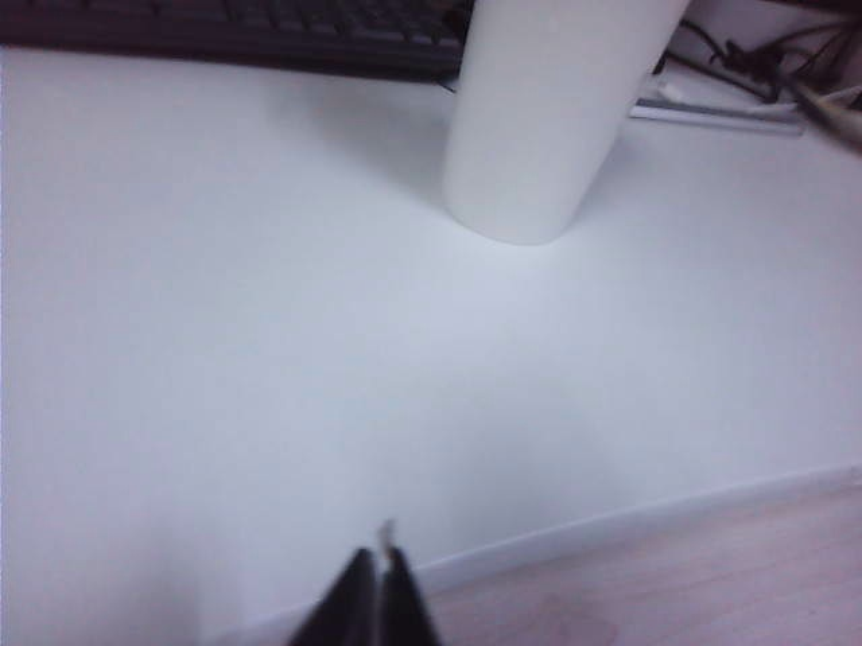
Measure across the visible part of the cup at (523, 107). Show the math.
Actual size ≈ 7.4 cm
Opposite edges: (455, 94), (621, 126)
Size in the image = √((621 − 455)² + (126 − 94)²) = 169 px
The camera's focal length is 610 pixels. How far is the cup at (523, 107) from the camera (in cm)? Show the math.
Depth = focal length × actual size ÷ size in the image = 610 × 7.4 ÷ 169 = 26.7 cm
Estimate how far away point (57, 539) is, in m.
0.148
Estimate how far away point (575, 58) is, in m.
0.227
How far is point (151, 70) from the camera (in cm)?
32.6
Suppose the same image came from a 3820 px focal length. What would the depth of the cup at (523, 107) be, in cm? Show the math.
Depth = focal length × actual size ÷ size in the image = 3820 × 7.4 ÷ 169 = 167.3 cm
